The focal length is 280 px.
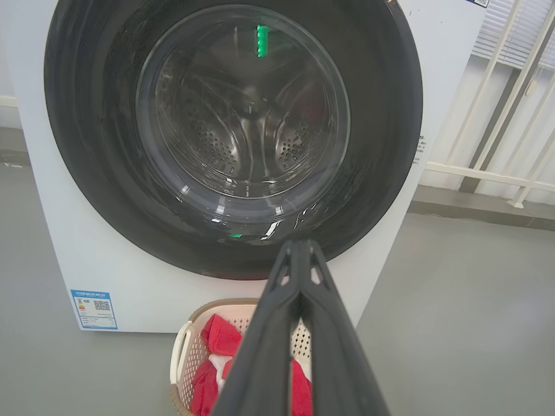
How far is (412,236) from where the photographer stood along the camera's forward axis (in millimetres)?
1132

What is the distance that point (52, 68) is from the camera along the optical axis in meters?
0.314

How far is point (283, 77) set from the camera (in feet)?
1.238

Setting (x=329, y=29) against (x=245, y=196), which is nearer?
(x=329, y=29)

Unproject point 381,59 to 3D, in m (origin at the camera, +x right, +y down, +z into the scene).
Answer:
(0.127, -0.181, 0.327)

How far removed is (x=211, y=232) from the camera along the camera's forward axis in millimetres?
456

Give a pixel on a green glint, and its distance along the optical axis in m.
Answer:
[262, 40], 0.346 m

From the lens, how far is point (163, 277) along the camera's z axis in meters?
0.519

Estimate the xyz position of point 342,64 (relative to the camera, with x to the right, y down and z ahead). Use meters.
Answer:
(0.081, -0.180, 0.342)

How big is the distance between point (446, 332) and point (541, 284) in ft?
1.896

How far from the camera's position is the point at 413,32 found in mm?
344

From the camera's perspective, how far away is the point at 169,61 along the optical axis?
14.25 inches

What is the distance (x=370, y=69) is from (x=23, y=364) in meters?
0.757

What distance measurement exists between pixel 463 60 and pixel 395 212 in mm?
250

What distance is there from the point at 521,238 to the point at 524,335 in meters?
0.761

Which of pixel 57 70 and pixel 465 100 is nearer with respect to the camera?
pixel 57 70

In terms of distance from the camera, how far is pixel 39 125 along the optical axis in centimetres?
37.8
